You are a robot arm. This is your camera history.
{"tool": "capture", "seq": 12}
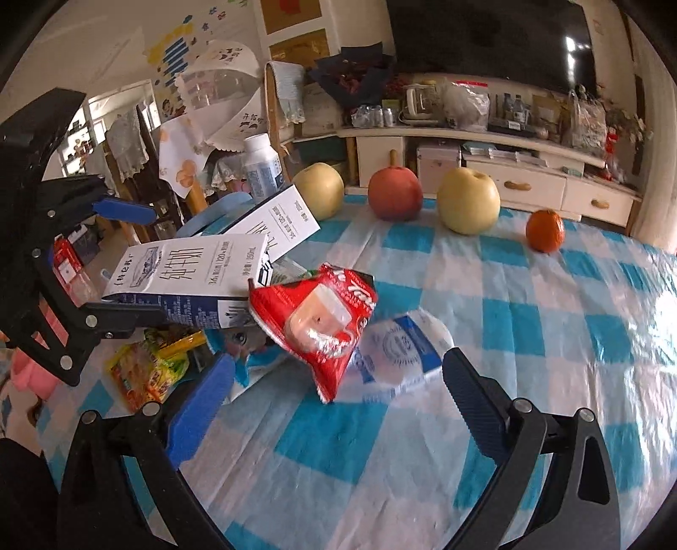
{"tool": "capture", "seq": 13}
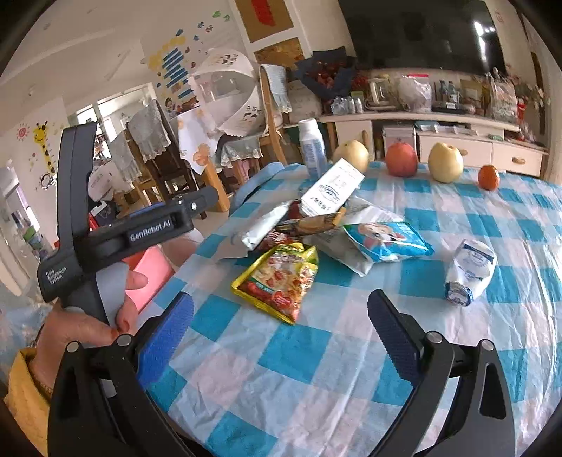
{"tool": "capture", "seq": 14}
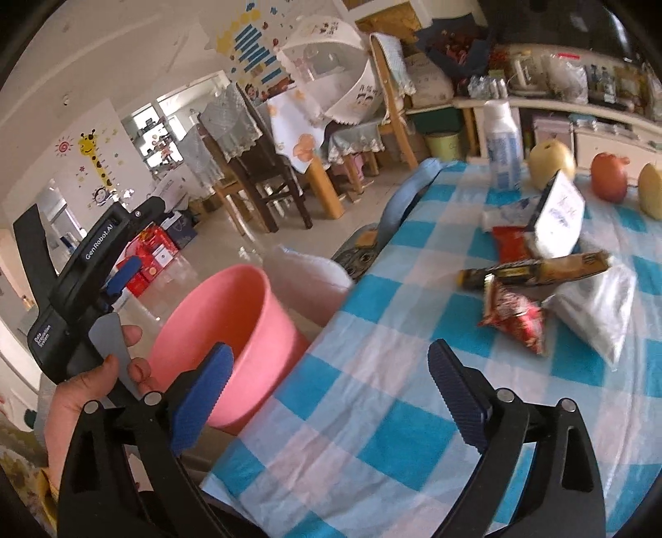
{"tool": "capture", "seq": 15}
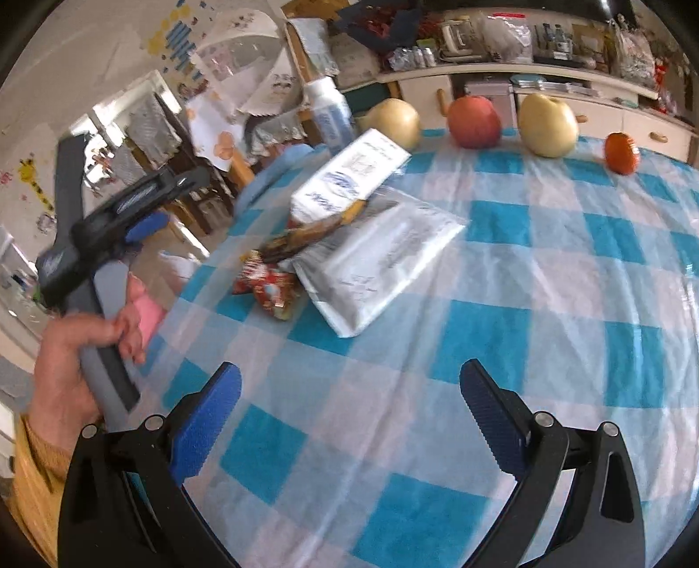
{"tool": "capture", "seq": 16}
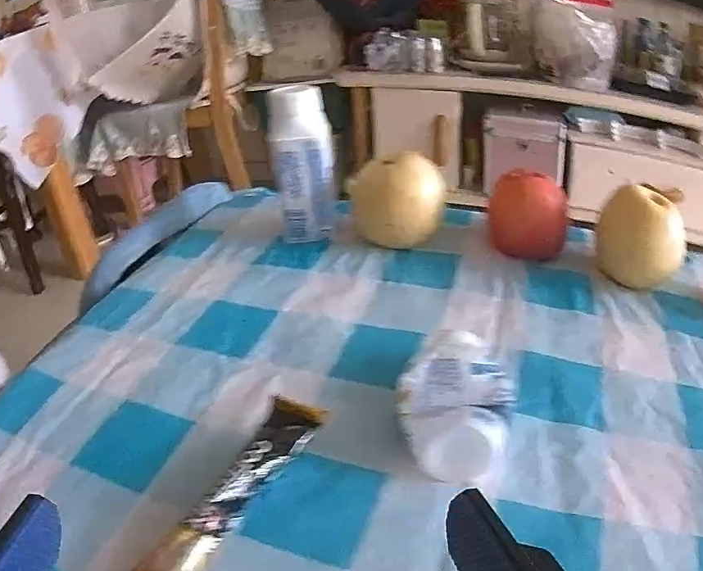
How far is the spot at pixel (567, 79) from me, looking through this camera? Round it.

46 inches

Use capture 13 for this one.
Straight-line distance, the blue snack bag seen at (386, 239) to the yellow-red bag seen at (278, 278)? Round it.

5 inches

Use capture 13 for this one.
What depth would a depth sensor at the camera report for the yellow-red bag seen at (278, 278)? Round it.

9 inches

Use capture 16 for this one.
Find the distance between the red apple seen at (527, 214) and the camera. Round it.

15 inches

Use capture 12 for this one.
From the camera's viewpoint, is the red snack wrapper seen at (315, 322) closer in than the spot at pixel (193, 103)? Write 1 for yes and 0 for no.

1

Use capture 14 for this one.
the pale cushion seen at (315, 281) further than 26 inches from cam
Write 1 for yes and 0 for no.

0

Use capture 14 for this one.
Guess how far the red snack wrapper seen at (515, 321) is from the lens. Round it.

6 inches

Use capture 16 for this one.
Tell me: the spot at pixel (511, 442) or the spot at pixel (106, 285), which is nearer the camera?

The spot at pixel (511, 442)

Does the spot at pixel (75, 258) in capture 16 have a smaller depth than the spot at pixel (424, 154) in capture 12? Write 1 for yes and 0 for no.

0

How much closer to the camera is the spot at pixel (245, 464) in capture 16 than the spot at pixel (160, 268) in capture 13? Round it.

5 inches

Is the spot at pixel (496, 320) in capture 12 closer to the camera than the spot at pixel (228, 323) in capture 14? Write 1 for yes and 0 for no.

1

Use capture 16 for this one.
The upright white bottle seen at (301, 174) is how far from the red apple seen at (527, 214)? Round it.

7 inches

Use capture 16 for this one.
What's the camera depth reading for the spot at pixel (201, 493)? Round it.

9 inches

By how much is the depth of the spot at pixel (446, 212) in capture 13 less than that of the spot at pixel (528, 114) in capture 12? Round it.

25 inches

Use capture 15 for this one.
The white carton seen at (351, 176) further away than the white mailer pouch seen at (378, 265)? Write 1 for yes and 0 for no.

1

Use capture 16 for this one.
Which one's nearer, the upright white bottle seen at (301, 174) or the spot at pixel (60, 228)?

The upright white bottle seen at (301, 174)

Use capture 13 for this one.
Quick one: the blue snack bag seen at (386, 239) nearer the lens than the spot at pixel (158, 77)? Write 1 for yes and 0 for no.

1

